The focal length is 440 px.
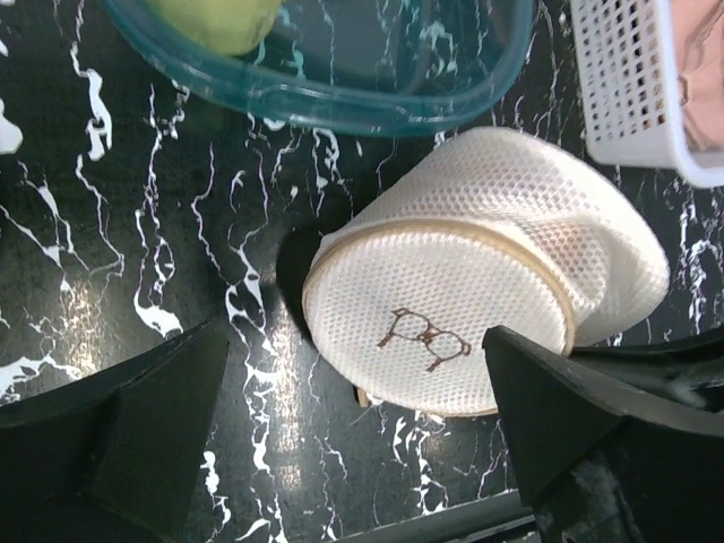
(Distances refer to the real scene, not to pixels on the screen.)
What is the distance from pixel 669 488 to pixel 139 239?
28.4cm

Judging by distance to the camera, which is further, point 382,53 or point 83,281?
point 382,53

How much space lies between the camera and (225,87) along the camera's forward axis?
212 millimetres

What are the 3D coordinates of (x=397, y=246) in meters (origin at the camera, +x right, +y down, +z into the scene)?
(0.018, -0.016, 0.232)

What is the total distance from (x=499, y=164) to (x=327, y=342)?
14.7cm

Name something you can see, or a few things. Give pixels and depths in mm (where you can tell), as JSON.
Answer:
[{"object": "white lattice basket", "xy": [634, 92], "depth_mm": 331}, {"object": "teal see-through tub", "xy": [341, 113]}]

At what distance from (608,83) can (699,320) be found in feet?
0.95

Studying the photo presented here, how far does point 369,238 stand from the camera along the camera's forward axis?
232 mm

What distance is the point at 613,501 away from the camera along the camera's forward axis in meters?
0.08

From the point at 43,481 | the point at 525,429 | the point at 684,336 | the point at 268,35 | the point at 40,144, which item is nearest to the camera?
the point at 43,481

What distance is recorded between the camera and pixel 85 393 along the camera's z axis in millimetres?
83

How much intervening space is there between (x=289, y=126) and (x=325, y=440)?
226 millimetres

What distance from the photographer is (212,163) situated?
0.29 m

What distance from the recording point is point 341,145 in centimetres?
31.9

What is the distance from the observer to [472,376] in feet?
0.94

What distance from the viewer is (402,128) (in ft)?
0.82

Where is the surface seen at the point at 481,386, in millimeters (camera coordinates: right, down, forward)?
(78, 73, 290)

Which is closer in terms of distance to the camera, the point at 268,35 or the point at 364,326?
the point at 364,326
